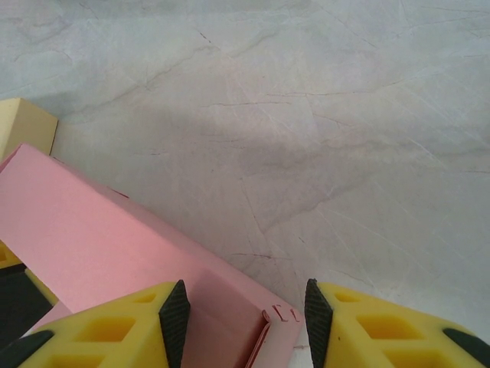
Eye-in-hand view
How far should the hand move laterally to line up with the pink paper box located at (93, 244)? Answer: left: 0.059m
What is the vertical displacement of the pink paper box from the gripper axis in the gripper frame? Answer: up: 0.001m
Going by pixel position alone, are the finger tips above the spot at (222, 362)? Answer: yes
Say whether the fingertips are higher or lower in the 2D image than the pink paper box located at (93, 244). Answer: lower
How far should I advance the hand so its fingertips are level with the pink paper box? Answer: about 0.025m
